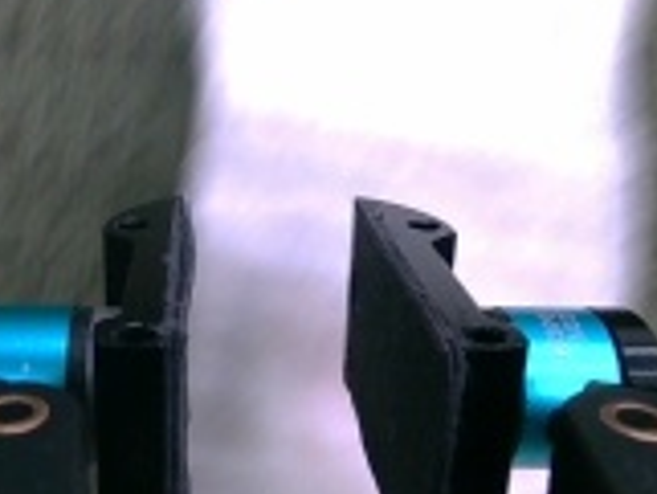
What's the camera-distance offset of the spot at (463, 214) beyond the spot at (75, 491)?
123mm
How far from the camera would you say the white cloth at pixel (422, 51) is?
196mm
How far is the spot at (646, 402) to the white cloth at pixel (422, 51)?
132mm
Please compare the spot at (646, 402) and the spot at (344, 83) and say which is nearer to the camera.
the spot at (646, 402)
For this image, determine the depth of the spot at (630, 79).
197mm
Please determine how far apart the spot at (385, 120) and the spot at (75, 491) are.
140mm
